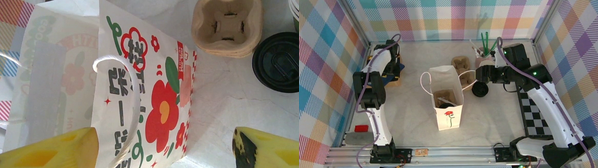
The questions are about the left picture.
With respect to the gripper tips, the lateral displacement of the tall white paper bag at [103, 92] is 53 mm left.
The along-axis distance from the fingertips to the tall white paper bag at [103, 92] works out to 78 mm.
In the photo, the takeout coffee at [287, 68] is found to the right of the gripper.
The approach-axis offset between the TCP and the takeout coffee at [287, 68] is 205 mm.
